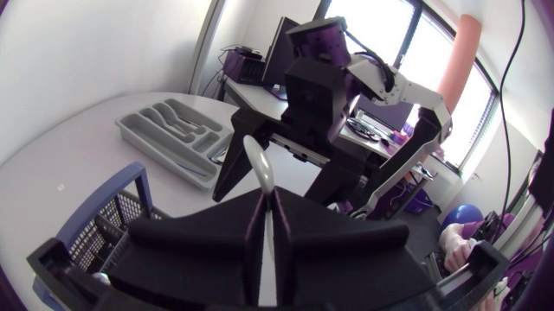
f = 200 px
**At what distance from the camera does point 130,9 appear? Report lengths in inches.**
19.1

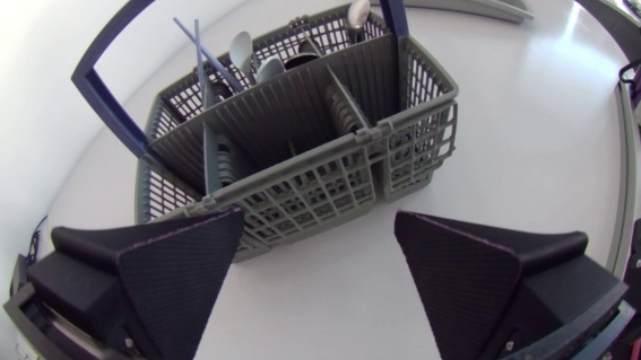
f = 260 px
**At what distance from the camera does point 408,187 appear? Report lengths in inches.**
8.3

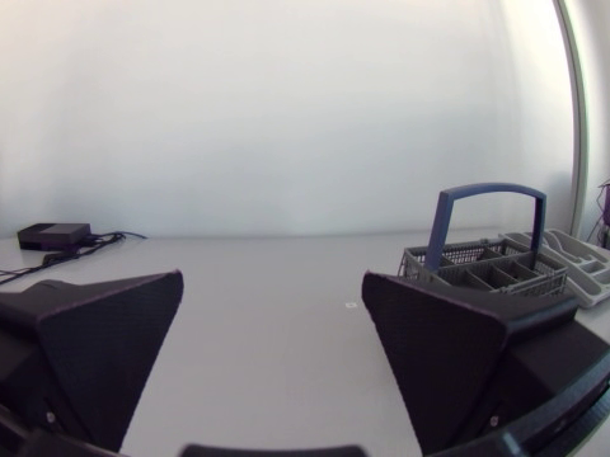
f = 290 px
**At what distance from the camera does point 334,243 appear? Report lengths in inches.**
30.5

